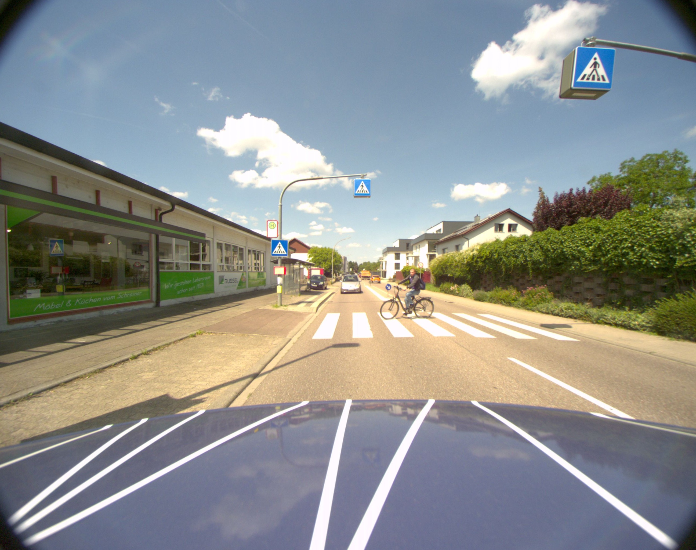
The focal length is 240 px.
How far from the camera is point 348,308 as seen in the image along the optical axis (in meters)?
12.2

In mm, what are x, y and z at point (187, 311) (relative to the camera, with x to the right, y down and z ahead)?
(-6553, 1373, 9869)

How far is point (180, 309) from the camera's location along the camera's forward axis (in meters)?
10.6

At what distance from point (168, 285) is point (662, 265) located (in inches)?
676

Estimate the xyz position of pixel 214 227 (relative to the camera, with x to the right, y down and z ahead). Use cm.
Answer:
(-790, -294, 1432)

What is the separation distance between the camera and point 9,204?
4317mm

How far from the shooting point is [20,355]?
4571mm

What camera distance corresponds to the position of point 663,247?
666cm

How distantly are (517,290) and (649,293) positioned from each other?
5902 millimetres

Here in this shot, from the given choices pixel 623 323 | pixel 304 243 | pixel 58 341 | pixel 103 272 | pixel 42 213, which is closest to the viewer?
pixel 42 213

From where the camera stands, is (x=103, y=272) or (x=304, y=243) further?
(x=304, y=243)

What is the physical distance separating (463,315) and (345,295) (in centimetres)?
1063

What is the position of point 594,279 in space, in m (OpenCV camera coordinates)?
(9.19, 0.07, 9.17)

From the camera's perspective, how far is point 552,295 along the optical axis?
34.1ft

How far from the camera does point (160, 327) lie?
7014 mm

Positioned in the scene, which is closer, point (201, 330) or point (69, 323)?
point (201, 330)

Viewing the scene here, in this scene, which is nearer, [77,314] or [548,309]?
[77,314]

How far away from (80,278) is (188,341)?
987 cm

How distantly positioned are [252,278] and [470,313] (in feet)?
53.3

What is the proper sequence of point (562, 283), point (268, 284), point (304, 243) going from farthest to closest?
point (304, 243) > point (268, 284) > point (562, 283)

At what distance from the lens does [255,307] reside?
11105 mm

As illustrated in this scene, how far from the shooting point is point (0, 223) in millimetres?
5669

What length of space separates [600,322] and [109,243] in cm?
1825
